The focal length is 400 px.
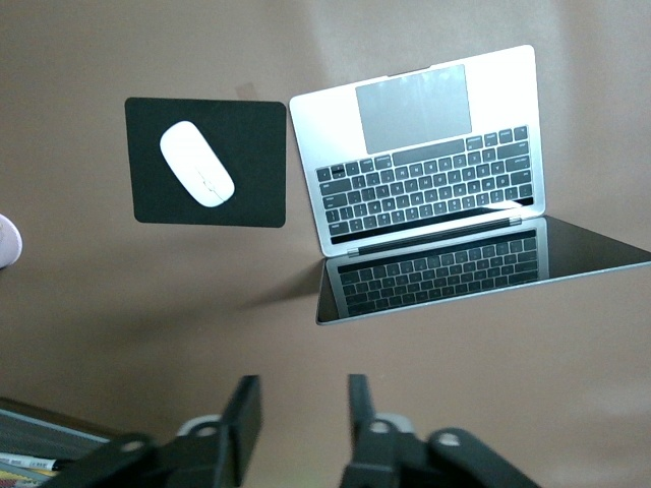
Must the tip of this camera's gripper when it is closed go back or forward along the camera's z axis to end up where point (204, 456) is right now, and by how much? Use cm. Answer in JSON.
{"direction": "back", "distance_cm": 6.3}

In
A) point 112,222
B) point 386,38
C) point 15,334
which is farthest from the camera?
point 15,334

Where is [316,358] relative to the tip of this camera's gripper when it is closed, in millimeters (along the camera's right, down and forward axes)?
(-7, 100, 418)

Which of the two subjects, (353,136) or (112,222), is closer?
(353,136)

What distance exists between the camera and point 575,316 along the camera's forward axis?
0.560 m

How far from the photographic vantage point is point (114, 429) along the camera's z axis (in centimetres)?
61.7

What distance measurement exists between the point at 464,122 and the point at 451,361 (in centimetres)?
33.7

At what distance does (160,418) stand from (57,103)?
0.472 metres

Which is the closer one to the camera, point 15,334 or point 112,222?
point 112,222

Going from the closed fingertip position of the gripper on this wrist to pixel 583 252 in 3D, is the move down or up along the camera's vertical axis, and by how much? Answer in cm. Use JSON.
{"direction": "up", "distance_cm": 5.8}

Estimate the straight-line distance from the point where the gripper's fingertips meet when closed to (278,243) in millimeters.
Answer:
385

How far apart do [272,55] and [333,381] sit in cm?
45.7

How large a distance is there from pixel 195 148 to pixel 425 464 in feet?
1.523

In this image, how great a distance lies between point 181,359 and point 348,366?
24.9cm

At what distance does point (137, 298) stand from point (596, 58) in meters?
0.676

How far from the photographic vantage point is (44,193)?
52.5 cm

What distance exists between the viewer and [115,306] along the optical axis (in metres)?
0.566

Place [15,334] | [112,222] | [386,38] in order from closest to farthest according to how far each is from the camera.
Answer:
[386,38]
[112,222]
[15,334]

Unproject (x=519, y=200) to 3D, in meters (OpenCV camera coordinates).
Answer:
(0.251, -0.063, 0.517)

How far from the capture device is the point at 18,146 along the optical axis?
0.510m

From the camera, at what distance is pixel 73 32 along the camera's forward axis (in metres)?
0.476

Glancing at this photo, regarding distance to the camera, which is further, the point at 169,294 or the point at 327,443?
the point at 327,443

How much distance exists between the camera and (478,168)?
0.506 m

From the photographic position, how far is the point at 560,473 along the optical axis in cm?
62.7

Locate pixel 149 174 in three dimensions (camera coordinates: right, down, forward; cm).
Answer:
(-23.7, -9.8, 51.7)

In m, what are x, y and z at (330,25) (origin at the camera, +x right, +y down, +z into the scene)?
(0.002, -0.267, 0.470)

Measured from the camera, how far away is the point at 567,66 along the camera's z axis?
477 mm
